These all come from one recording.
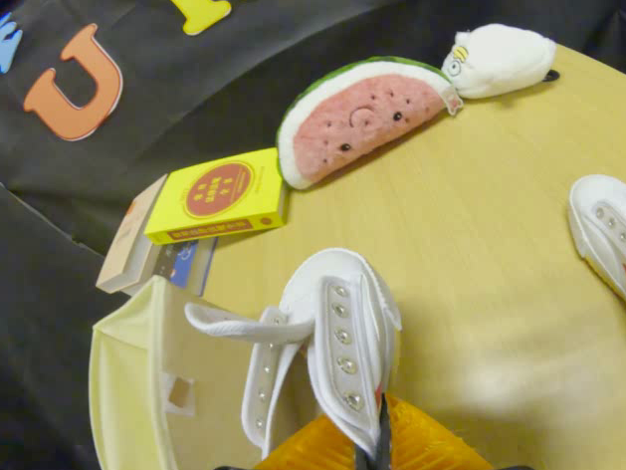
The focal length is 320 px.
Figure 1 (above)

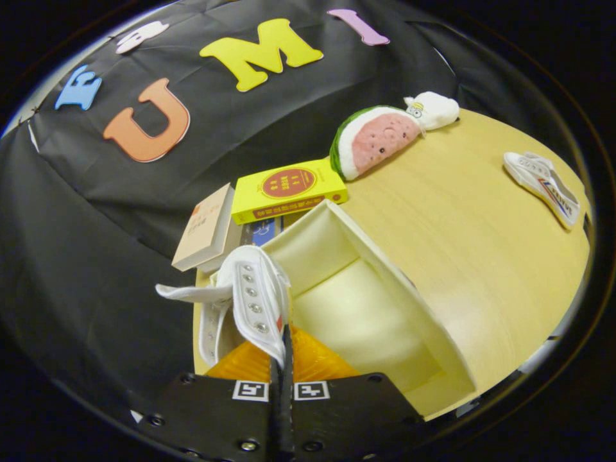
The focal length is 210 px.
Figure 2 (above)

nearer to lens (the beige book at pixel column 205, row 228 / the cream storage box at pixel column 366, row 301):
cream storage box
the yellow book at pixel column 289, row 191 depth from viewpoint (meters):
0.456
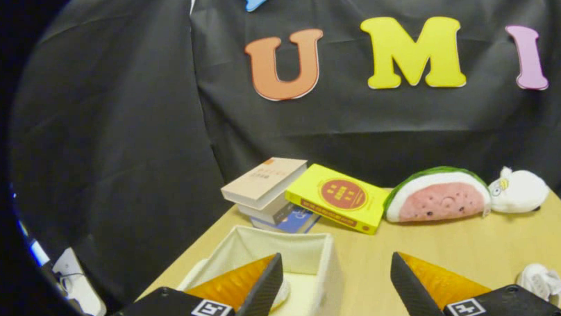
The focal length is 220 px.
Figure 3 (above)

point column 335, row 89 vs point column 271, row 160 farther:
point column 271, row 160
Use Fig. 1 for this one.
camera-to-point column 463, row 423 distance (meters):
0.192
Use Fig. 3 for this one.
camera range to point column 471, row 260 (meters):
0.292
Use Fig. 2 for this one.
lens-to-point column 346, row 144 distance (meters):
0.442
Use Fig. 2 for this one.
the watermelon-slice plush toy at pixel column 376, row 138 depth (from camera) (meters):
0.429
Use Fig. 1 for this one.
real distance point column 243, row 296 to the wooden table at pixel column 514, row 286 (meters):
0.370
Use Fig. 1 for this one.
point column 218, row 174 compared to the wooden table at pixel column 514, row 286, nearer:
wooden table at pixel column 514, row 286
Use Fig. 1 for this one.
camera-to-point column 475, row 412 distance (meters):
0.193
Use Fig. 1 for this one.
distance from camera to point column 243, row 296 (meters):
0.472
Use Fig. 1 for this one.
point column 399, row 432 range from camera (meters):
0.095
